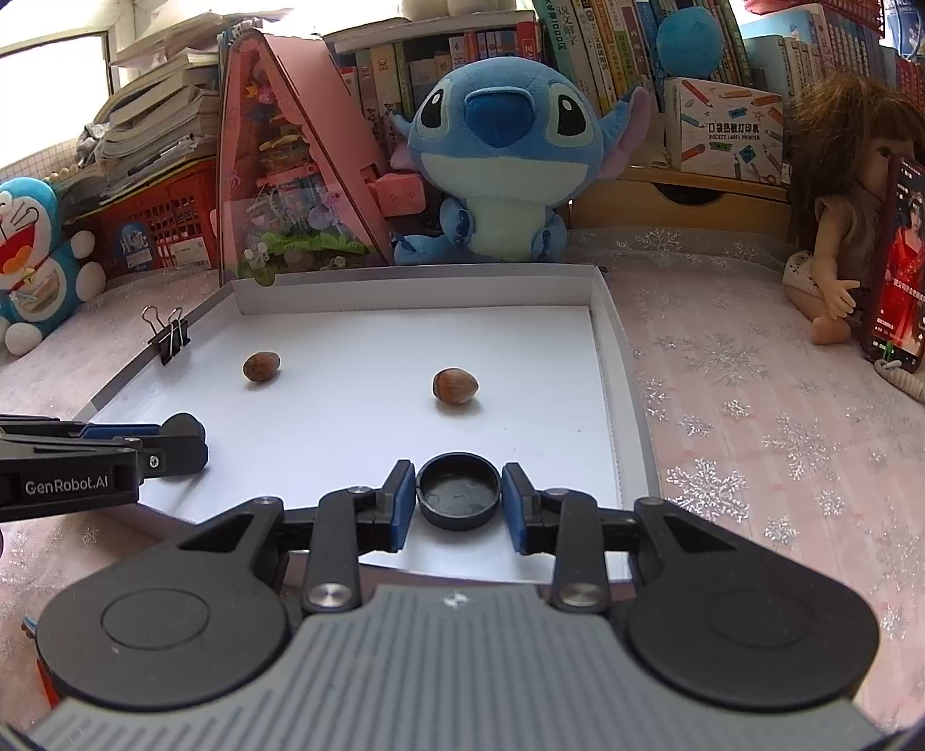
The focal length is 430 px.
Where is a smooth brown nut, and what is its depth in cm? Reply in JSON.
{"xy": [454, 387], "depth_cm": 21.2}
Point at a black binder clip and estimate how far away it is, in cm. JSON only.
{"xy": [171, 337], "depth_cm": 26.0}
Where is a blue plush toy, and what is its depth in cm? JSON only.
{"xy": [506, 134], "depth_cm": 25.3}
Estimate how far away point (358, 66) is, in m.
0.360
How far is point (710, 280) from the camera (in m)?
0.321
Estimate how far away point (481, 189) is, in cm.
28.7
